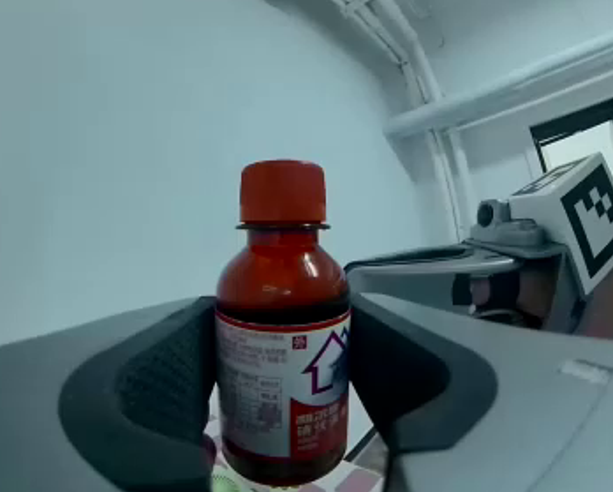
Is the spot at pixel (263, 362) or the spot at pixel (106, 275) the nearer one? The nearer one is the spot at pixel (263, 362).
For this image, determine the depth of the spot at pixel (180, 344). I'd estimate 3 inches.
In this picture, how far from the camera is the spot at pixel (372, 346)? Around 3 inches.
Judging from the image, how far is the spot at pixel (180, 344) from the spot at pixel (372, 346)? It comes to 2 inches.
